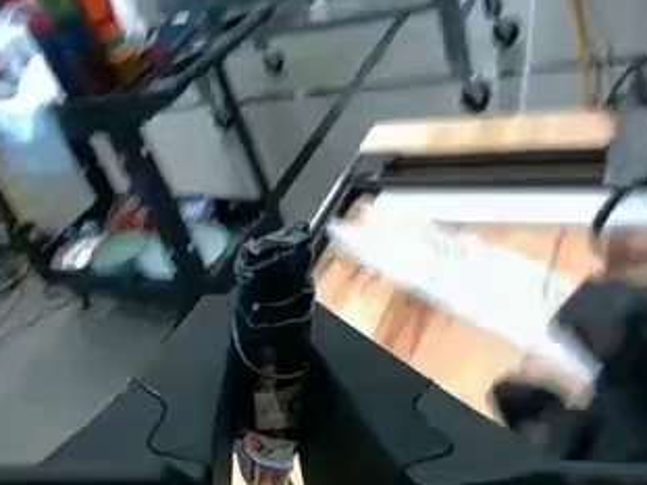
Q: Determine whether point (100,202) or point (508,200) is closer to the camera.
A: point (508,200)
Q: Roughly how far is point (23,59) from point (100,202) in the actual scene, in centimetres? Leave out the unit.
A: 71
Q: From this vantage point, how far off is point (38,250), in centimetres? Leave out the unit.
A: 222
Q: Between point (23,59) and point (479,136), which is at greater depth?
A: point (23,59)
